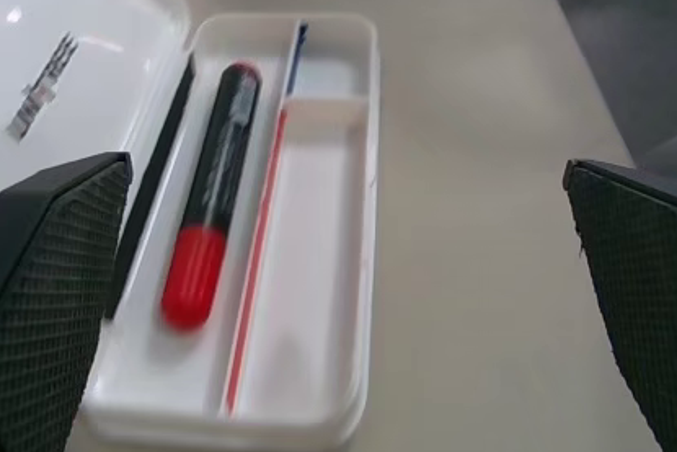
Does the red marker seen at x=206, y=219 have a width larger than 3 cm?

nope

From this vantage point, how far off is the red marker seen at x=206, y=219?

23 cm

